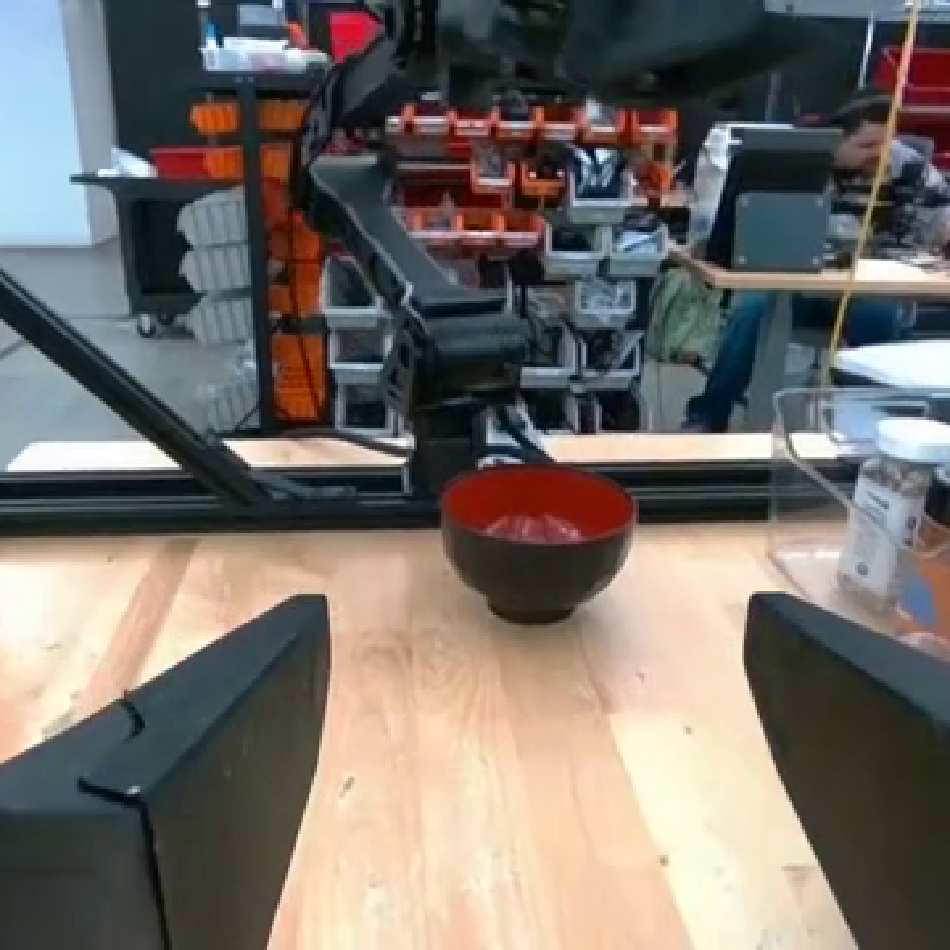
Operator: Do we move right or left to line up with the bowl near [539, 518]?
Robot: Right
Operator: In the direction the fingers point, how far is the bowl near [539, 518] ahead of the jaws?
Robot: Roughly 39.8 centimetres
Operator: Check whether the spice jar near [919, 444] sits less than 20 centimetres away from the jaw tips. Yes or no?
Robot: No
